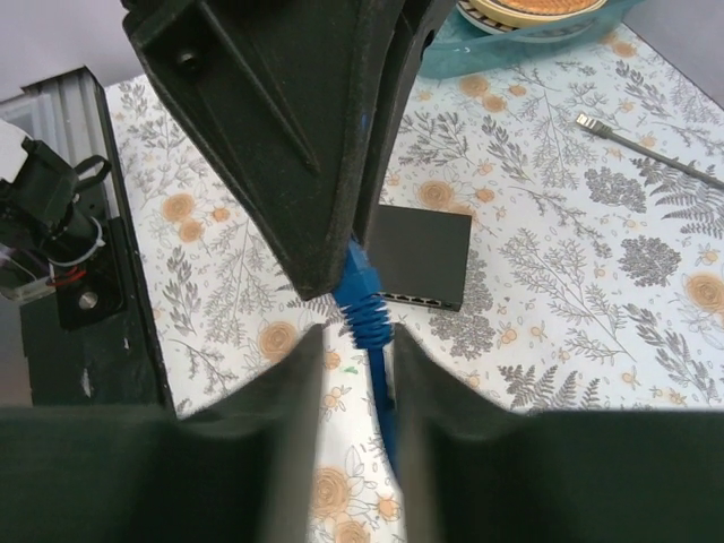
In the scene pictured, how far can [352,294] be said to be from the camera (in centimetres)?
12.9

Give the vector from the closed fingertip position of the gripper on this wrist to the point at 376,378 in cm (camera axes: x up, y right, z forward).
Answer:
(-1.1, 0.5, -1.9)

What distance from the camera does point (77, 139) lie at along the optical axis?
0.593m

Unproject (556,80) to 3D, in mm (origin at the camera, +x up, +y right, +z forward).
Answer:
(254, 251, 571)

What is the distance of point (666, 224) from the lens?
0.469m

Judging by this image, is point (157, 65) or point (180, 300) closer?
point (157, 65)

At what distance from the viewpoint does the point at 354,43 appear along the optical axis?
0.107 m

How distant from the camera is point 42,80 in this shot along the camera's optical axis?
636mm

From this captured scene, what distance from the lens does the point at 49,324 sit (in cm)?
47.2

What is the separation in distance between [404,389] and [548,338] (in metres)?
0.373

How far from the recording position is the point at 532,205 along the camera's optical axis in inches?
19.33

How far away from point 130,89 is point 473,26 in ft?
1.624

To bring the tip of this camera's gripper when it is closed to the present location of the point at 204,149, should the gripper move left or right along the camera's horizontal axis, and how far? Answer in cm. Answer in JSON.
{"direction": "left", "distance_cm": 4.2}

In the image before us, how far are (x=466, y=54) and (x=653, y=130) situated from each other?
0.244 m

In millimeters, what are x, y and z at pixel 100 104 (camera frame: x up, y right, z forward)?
(242, -370, 620)

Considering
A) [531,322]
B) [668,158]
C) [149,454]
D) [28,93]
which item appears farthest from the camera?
[28,93]

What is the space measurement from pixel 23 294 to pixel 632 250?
662 mm

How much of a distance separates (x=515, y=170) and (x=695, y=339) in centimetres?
24.9

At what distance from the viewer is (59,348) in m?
0.458

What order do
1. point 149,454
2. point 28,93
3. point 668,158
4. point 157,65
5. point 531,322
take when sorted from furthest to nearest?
point 28,93 → point 668,158 → point 531,322 → point 157,65 → point 149,454

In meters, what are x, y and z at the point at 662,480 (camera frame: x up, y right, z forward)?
(-0.015, 0.022, 0.032)

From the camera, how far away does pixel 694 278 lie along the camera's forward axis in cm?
44.0

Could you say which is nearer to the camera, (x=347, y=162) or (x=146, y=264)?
(x=347, y=162)

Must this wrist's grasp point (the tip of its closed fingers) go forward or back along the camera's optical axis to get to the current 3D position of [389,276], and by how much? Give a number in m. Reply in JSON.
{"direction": "forward", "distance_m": 0.290}

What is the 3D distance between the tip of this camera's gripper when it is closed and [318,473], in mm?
285

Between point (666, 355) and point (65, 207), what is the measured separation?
0.591 metres

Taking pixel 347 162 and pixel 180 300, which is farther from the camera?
pixel 180 300
